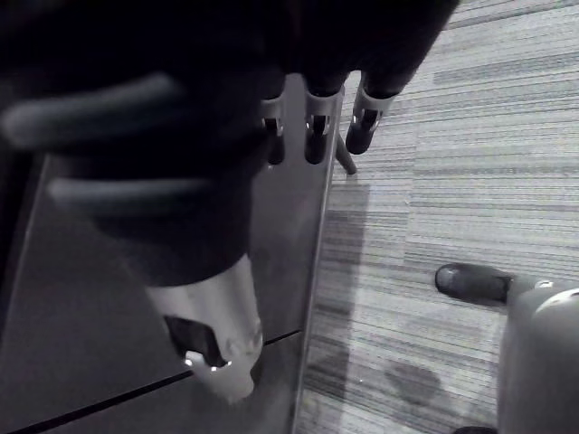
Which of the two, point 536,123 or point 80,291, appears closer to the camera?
point 80,291

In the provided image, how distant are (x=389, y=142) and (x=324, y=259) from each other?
30.2 centimetres

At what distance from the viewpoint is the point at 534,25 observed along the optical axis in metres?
0.509

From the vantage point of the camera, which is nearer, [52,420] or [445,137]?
[52,420]

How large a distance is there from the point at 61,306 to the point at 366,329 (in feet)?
1.811

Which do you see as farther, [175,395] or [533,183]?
[533,183]

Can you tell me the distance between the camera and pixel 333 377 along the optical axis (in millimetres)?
583

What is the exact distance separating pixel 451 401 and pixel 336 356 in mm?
215

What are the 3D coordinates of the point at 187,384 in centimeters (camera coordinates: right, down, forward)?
(-6.8, 11.3, 19.4)

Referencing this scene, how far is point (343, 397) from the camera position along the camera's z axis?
56.5cm

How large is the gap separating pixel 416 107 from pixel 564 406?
0.595 metres

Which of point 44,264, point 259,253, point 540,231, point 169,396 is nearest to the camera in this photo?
point 44,264

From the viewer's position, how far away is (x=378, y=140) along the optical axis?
0.621m

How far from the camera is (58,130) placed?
40 mm

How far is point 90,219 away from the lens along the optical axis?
0.158 feet

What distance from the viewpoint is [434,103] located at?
0.574 m

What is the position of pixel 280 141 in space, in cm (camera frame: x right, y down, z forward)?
(-0.2, -4.3, 13.7)

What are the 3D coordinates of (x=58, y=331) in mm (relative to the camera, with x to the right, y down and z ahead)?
(-102, 47, 121)

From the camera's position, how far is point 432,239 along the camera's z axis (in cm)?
53.2

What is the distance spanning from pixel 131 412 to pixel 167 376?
2.7 centimetres

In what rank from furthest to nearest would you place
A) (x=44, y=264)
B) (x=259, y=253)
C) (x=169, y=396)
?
(x=259, y=253)
(x=169, y=396)
(x=44, y=264)

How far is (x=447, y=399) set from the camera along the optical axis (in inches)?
18.85

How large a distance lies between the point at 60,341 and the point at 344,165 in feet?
1.888
